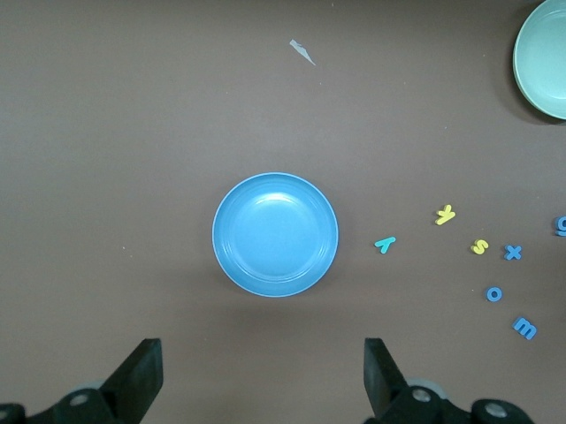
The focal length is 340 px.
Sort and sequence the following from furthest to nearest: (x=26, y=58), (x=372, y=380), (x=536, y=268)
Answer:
(x=536, y=268), (x=26, y=58), (x=372, y=380)

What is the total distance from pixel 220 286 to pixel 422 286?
336mm

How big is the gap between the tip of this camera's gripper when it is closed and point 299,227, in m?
0.396

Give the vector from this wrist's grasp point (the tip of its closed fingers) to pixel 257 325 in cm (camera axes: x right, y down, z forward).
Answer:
(-3.6, 12.1, 40.7)

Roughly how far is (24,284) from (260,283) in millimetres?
390

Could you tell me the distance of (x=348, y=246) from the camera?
0.566 m

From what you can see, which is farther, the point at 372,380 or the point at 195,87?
the point at 195,87

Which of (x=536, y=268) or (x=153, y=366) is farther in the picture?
(x=536, y=268)

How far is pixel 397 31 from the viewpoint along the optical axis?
544 millimetres

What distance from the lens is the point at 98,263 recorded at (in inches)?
22.04

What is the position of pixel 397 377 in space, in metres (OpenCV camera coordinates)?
(0.038, 0.055, 0.116)

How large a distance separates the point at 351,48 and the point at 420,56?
4.42 inches

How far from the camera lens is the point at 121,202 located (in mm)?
554

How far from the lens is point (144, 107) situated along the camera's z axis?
54.5 centimetres

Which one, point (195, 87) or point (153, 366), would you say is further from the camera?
point (195, 87)

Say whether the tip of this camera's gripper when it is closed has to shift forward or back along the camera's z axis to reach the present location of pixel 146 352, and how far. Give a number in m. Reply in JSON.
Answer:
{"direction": "back", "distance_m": 0.030}

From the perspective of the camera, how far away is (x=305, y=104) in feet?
1.803

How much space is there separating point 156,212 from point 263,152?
0.655 ft

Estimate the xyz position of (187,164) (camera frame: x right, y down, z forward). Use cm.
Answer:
(-15.8, -8.3, 55.2)

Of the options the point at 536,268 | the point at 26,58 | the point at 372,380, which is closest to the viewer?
the point at 372,380

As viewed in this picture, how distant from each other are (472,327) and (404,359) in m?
0.129

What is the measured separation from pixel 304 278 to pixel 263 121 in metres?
0.261

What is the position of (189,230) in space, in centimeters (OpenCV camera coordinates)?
(-15.7, 2.3, 55.9)

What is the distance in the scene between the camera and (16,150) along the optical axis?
54.5 cm

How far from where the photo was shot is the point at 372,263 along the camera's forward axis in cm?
56.8

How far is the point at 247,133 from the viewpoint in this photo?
55.1 centimetres

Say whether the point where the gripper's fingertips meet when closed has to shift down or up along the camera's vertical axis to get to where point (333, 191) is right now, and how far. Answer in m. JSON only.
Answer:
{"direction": "up", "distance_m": 0.103}
